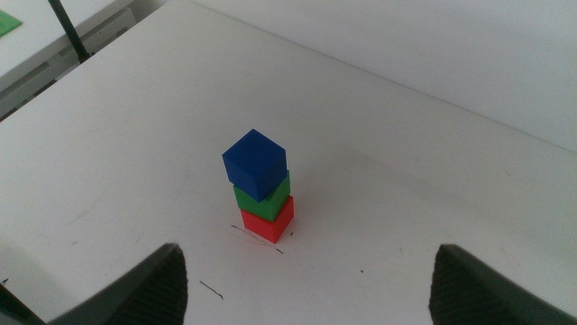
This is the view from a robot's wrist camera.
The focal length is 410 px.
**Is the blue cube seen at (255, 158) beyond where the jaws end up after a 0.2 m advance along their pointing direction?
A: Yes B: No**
A

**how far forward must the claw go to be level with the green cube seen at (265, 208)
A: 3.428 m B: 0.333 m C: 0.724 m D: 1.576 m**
B

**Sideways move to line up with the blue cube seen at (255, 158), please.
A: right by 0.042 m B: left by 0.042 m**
B

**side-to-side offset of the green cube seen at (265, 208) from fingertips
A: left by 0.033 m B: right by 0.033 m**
A

